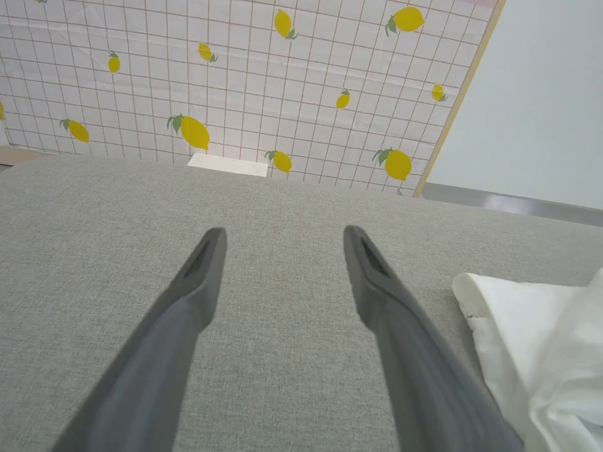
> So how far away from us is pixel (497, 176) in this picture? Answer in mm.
1179
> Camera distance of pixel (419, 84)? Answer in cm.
80.6
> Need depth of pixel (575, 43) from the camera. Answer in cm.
91.7
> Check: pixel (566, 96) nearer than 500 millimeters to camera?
Nope.
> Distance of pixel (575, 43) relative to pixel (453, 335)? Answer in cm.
114.8
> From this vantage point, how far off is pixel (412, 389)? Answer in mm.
77
